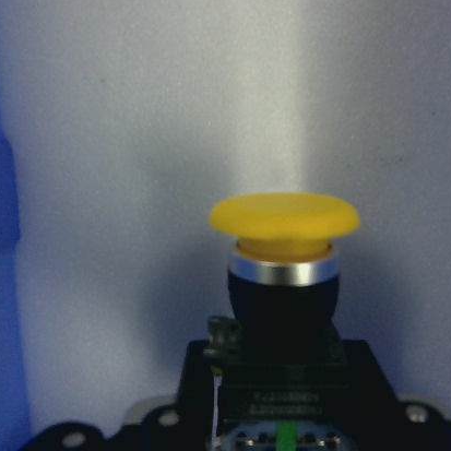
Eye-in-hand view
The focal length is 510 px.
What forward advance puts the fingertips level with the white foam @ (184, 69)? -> about 1.4 cm
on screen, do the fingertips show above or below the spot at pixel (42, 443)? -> above
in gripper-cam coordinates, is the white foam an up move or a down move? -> up
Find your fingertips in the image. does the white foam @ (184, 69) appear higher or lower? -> higher
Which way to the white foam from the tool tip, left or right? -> left
